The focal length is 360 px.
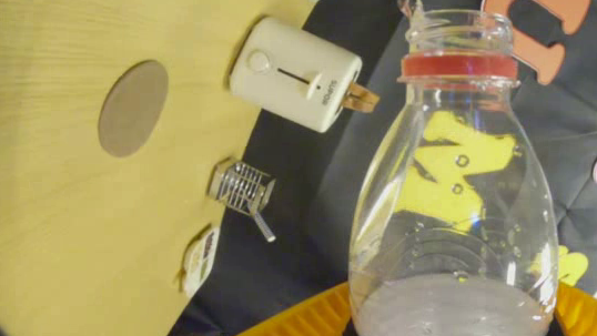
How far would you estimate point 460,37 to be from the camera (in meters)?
0.079

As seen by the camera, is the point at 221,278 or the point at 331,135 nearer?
the point at 331,135

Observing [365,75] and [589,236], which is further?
[589,236]

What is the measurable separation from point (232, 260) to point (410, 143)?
99.6 cm

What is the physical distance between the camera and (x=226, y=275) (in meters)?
1.033

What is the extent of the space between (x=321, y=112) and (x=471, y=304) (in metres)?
0.445

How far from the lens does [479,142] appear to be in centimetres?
7.9

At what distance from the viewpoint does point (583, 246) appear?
94.7cm

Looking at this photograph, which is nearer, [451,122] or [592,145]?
[451,122]

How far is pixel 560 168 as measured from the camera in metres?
0.848

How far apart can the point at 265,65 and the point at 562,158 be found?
872mm

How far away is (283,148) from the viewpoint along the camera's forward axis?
0.860 m

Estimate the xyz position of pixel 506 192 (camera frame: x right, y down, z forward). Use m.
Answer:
(0.048, 0.008, 0.076)

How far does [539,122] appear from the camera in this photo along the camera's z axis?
2.637 ft

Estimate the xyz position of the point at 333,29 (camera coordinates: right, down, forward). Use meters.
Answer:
(0.060, -0.352, 0.767)

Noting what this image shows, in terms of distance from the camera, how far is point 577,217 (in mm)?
904

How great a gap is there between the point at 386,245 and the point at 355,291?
22 mm
